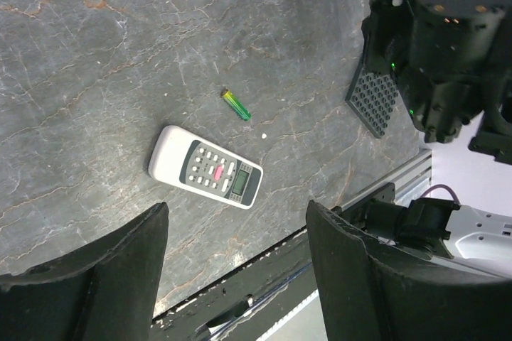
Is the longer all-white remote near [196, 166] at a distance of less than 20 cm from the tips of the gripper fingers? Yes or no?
yes

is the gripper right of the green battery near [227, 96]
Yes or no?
yes

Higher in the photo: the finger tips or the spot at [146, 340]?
the finger tips

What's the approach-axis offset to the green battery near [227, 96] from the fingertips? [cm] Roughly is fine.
19

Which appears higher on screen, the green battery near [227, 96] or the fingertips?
the green battery near [227, 96]

